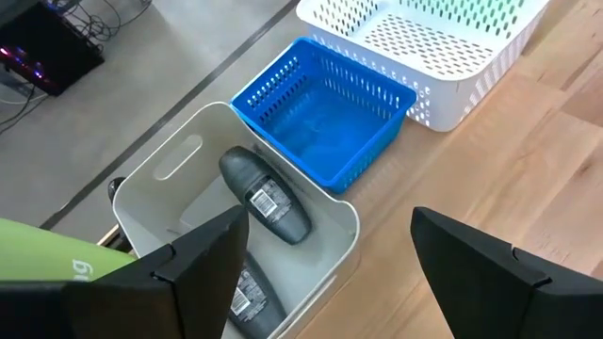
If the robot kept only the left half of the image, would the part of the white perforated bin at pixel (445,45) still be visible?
no
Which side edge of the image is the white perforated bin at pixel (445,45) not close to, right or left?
left
